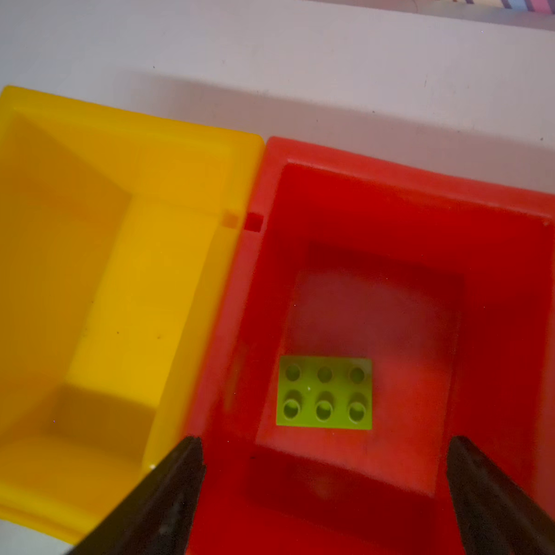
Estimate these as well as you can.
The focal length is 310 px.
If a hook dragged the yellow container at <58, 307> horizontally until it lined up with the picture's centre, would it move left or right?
Right
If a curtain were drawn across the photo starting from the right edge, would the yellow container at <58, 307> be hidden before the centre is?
No
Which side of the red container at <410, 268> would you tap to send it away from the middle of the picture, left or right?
Left
